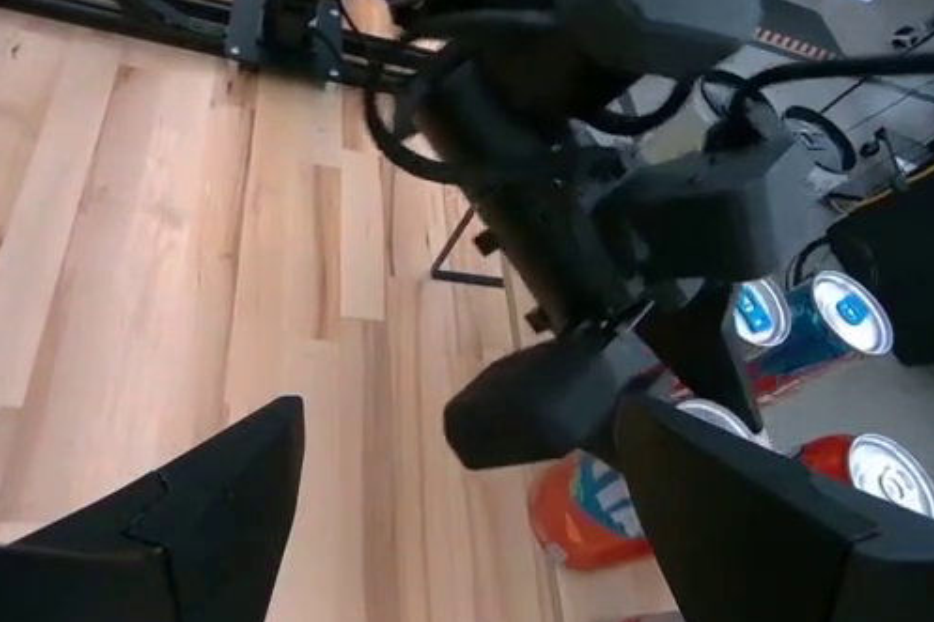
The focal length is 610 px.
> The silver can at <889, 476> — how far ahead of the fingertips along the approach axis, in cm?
Around 15.4 centimetres.
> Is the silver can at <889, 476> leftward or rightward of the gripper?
Right.
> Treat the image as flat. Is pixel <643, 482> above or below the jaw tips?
Below.
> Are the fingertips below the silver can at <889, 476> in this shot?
No.
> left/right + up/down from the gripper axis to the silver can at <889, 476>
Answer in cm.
Right: 22.5 centimetres, then down: 12.4 centimetres.
